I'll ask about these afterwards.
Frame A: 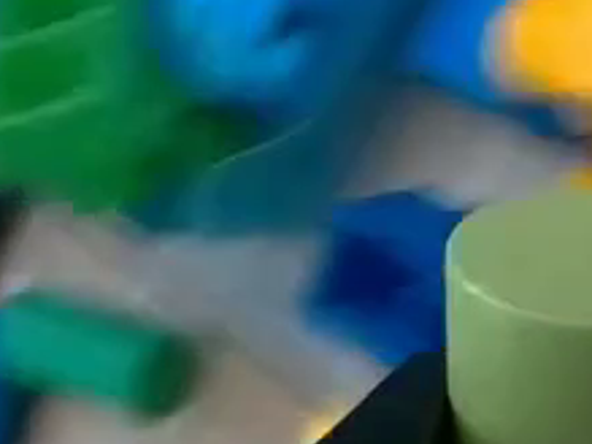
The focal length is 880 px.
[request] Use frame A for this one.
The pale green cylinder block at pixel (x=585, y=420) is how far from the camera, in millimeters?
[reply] 75 millimeters.
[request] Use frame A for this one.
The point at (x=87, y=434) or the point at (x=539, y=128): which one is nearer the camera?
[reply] The point at (x=539, y=128), I think.
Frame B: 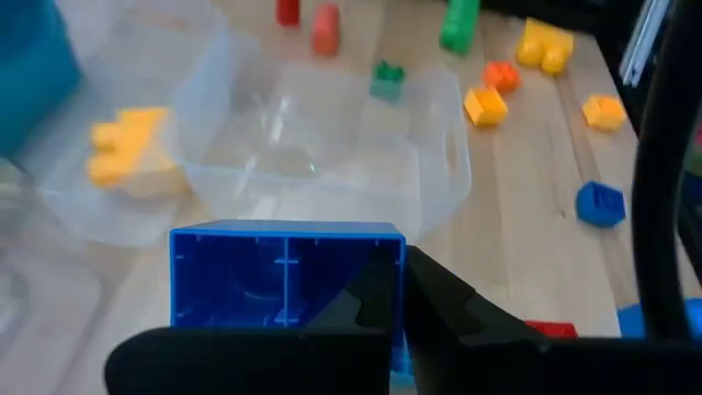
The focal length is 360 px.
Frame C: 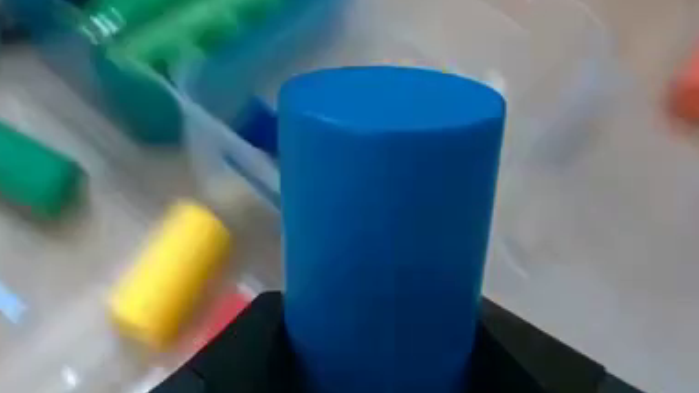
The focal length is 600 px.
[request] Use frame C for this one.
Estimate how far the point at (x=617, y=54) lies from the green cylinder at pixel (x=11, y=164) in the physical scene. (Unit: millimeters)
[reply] The distance is about 399 millimeters.
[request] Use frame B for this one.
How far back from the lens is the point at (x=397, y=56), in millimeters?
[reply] Maybe 432 millimeters.
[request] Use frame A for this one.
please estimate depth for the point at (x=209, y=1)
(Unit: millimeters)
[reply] Its depth is about 255 millimeters.
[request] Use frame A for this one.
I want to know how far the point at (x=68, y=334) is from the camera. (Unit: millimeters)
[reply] 304 millimeters.
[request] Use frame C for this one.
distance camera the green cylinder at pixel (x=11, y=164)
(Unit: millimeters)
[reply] Roughly 263 millimeters from the viewpoint.
